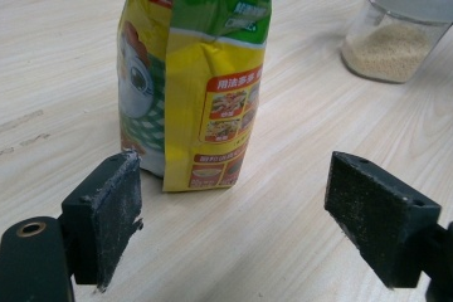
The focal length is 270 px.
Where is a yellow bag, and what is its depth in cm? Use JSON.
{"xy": [193, 42], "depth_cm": 10.1}
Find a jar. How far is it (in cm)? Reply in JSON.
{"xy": [399, 28], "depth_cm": 25.2}
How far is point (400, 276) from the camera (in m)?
0.07
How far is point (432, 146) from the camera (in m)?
0.23
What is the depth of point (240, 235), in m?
0.16
